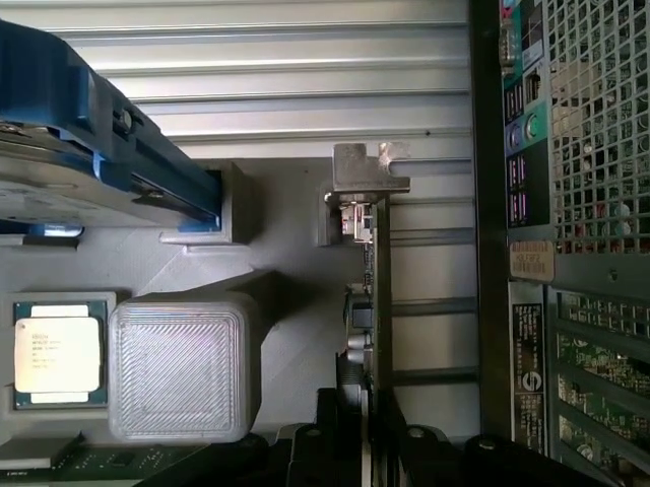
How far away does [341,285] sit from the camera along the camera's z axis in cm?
21.8

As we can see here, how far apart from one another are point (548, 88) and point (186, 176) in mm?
151

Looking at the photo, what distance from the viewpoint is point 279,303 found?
0.217 metres

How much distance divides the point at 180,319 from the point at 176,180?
0.067 m

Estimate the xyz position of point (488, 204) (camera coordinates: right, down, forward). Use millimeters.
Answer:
(85, -23, 206)

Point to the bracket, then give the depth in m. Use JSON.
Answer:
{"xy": [367, 182], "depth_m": 0.126}

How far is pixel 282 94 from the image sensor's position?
0.225 m

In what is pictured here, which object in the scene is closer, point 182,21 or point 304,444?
point 304,444

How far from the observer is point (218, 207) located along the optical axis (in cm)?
18.0

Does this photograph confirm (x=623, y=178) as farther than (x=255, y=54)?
No

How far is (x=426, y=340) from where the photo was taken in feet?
0.737

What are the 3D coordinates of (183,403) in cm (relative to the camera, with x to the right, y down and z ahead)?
(-2.7, 3.0, 7.6)

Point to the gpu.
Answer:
[379, 295]

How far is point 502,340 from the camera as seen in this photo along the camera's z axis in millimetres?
206

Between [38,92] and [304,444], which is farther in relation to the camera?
[304,444]

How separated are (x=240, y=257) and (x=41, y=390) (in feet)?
0.389

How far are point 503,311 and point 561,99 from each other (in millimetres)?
104

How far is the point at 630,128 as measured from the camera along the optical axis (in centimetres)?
12.5

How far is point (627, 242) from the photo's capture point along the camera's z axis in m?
0.127
